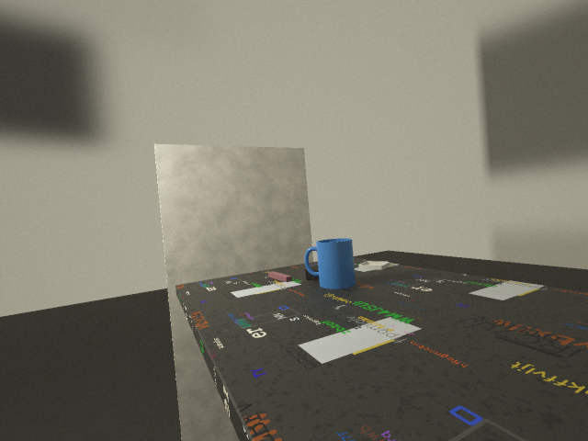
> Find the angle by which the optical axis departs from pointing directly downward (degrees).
89°.
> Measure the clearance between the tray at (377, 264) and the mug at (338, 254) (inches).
5.5 inches.
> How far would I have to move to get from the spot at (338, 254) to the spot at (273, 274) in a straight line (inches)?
9.7 inches.
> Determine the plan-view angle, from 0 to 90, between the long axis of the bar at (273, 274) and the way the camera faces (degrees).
31°.
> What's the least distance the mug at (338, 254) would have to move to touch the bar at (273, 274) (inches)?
2.5 inches.
